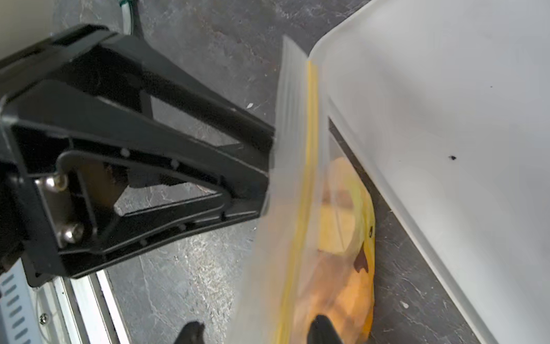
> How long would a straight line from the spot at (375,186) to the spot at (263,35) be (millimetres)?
170 millimetres
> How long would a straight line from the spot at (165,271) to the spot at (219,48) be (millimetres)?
207 millimetres
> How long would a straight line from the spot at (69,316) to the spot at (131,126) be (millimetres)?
310 millimetres
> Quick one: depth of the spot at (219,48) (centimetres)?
34.4 centimetres
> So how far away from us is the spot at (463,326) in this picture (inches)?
10.3 inches
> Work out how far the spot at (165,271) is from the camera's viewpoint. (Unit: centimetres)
31.9 centimetres
